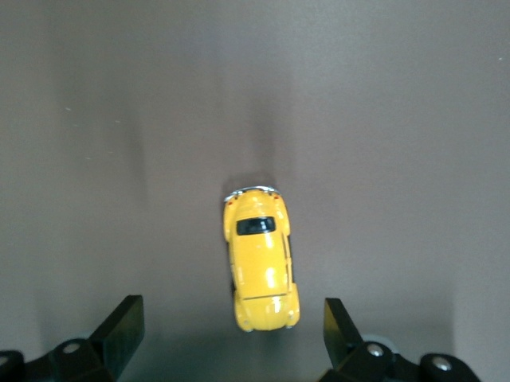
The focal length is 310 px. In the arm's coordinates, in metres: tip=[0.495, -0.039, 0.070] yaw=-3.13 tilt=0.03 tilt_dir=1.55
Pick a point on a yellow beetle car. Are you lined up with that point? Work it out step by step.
Yellow beetle car: at (260, 257)
Going straight down, the gripper lands at: (240, 273)
Offset right in the image ~ 0.014 m
Offset up in the image ~ 0.012 m
Image right, in the arm's axes = (cos(yaw), sin(yaw)) = (cos(-3.13), sin(-3.13)) = (-1.000, -0.012)
Image up, in the arm's axes = (-sin(yaw), cos(yaw)) = (0.012, -1.000)
Move = offset right * image right + offset up * image up = 0.014 * (-1.000, -0.012) + 0.012 * (0.012, -1.000) = (-0.014, -0.012) m
New position = tip + move = (0.495, -0.039) + (-0.014, -0.012) = (0.481, -0.051) m
Distance to move = sqrt((-0.014)**2 + (-0.012)**2) = 0.018 m
Lined up (within 0.02 m)? 0.018 < 0.02, so yes
